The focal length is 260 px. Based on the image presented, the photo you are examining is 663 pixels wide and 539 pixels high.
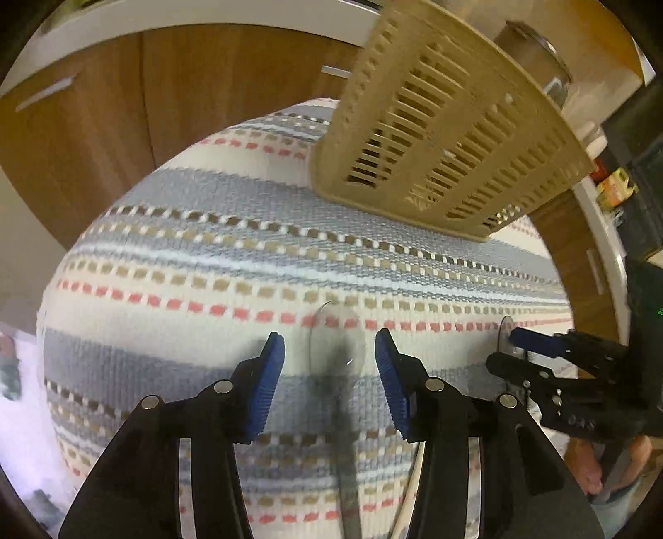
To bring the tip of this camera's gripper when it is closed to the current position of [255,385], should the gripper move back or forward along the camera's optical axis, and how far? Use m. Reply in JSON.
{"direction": "back", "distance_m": 0.047}

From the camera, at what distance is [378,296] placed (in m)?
0.175

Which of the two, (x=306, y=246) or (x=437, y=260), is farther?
(x=437, y=260)

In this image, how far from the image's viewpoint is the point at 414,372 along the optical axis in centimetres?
9.0

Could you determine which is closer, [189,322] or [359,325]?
[189,322]

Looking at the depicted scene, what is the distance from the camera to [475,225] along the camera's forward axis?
0.212 meters

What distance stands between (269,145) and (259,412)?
0.196m

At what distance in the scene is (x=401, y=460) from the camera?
13.7cm

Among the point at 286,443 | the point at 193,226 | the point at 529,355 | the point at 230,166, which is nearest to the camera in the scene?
the point at 286,443

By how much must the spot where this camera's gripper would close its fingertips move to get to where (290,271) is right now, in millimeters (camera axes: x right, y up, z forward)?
(-26, 37, 30)

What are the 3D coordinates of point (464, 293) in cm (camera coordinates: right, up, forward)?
(11.8, -1.7, 20.4)

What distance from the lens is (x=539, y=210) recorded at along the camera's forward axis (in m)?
0.665

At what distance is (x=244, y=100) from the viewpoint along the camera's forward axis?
10.51 inches

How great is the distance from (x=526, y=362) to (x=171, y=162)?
12.53 inches

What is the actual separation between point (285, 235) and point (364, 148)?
7.7 cm

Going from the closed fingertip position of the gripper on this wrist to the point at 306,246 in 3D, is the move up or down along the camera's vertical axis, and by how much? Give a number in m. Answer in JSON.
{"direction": "up", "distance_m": 0.054}

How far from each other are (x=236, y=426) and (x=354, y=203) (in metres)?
0.170

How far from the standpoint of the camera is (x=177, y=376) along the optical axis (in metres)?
0.117

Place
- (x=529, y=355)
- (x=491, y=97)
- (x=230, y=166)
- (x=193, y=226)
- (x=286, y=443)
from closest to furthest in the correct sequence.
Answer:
(x=491, y=97) → (x=286, y=443) → (x=193, y=226) → (x=230, y=166) → (x=529, y=355)

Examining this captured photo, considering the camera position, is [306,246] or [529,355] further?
[529,355]

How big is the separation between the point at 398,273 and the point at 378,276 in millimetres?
18

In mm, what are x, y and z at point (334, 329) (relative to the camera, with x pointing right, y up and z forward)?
(2, -34, 157)

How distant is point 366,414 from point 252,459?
76 mm

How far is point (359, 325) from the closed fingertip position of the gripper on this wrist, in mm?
37

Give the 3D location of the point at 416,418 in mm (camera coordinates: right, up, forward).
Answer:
(28, -48, 72)

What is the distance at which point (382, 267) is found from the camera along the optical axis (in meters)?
0.184

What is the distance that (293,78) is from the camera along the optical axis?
24.8cm
